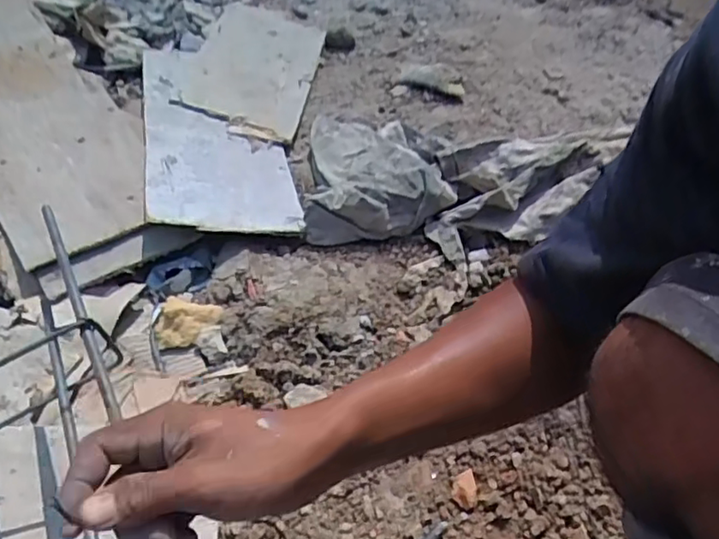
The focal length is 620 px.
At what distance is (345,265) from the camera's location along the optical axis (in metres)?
0.779

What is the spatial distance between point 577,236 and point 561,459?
0.334 m

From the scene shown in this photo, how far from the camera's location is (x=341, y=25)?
1.218m

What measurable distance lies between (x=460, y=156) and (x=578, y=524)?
467 mm

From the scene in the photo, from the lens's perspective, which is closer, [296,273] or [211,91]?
[296,273]

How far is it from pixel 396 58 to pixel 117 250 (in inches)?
25.08

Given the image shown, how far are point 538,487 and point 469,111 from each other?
621 millimetres

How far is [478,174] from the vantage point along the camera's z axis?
2.695 ft

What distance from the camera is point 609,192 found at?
13.60 inches

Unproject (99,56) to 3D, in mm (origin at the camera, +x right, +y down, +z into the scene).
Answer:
(-388, -319, 926)

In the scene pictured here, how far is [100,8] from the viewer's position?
91.8 centimetres

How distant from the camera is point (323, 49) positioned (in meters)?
1.157

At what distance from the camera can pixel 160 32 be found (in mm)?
1005

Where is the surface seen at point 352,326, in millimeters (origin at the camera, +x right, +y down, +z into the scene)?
(-8, 66, 724)

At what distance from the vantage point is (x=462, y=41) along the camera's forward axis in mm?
1182

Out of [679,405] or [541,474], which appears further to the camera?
[541,474]

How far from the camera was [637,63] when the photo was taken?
1125 mm

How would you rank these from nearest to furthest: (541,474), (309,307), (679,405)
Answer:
(679,405), (541,474), (309,307)

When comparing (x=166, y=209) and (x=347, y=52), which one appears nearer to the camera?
(x=166, y=209)

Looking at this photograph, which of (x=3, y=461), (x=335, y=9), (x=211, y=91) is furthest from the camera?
(x=335, y=9)

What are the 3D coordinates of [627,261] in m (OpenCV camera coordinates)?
(0.133, -0.004, 0.308)

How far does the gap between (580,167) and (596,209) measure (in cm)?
46.2

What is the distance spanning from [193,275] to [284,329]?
149 millimetres
